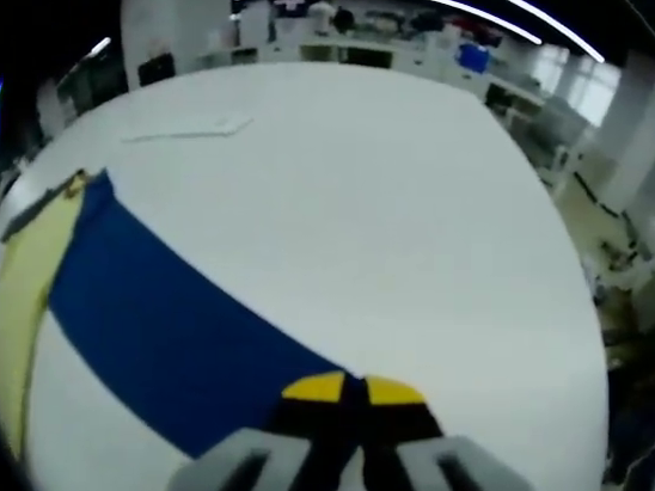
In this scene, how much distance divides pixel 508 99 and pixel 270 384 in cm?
331.7

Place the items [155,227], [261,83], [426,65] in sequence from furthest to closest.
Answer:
[426,65] → [261,83] → [155,227]

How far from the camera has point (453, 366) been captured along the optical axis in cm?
12.0

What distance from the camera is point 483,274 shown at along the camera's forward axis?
163mm

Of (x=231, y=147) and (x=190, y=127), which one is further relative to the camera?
(x=190, y=127)

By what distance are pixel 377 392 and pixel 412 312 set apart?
6.8 cm

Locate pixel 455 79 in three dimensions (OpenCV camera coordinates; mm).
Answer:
(981, -1356, 1488)

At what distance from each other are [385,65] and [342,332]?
319.5cm

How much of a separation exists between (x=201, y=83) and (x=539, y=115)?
2.255 meters

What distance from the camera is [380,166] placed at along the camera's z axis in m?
0.247

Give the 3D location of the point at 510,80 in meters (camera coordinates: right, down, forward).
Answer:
(2.752, -2.665, 2.482)

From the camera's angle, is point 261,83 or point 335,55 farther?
point 335,55

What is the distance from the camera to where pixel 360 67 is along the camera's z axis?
0.666 m

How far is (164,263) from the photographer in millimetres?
161

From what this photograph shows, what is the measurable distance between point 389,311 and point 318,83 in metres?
0.538

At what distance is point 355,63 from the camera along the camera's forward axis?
2.425 metres

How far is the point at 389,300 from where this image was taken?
0.492 ft

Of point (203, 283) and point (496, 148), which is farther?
point (496, 148)

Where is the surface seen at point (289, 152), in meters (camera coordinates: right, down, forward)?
(-0.043, -0.103, 0.262)

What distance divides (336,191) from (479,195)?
154mm

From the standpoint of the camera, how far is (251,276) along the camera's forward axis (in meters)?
0.159

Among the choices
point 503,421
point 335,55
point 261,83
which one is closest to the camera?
point 503,421

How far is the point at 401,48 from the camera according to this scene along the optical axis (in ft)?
5.028
